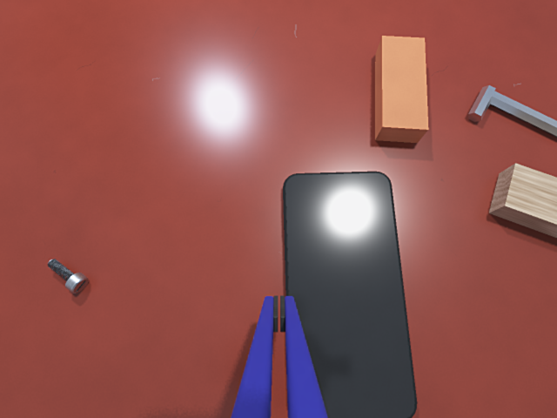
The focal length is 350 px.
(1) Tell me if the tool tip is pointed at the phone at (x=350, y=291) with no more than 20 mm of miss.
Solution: No.
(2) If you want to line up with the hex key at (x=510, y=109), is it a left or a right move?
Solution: right
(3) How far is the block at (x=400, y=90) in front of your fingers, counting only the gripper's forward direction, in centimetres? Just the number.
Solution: 8.2
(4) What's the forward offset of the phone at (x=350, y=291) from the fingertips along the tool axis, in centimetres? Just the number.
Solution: 3.5
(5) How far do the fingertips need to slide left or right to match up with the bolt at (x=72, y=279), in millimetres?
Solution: left: 121
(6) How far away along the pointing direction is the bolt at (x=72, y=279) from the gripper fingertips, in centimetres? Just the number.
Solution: 3.7
